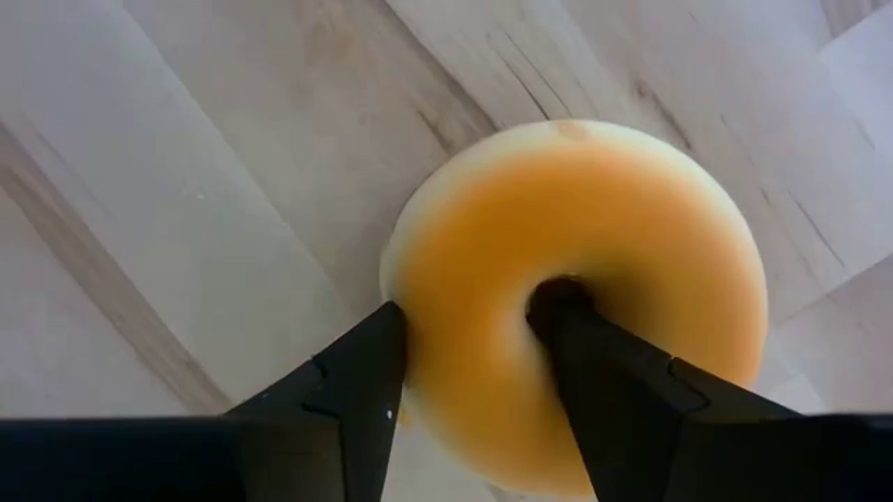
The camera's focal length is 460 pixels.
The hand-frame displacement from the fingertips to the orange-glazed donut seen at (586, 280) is 1.9 cm right, 1.6 cm up and 1.0 cm back.
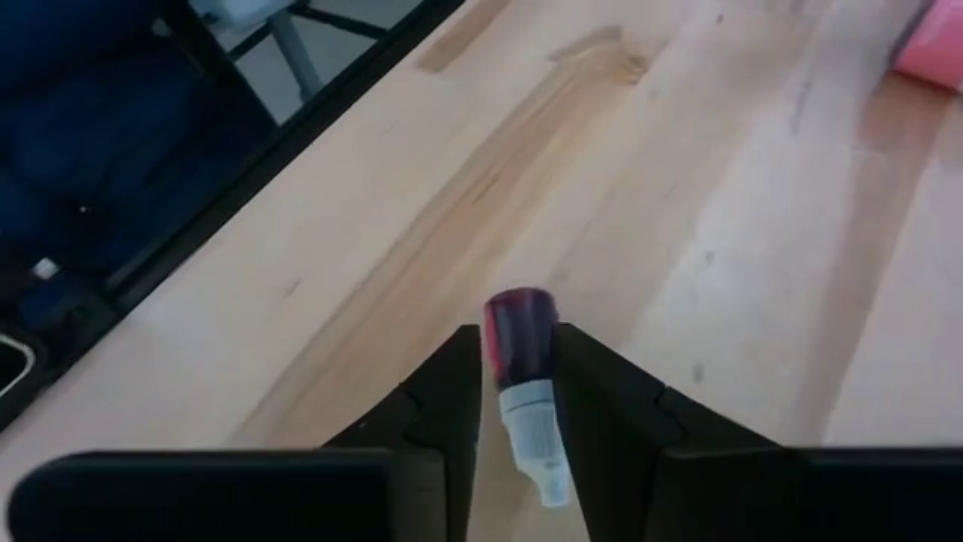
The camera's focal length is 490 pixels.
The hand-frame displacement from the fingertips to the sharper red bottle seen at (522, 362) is 0.0 cm left, 0.4 cm down and 0.3 cm forward.
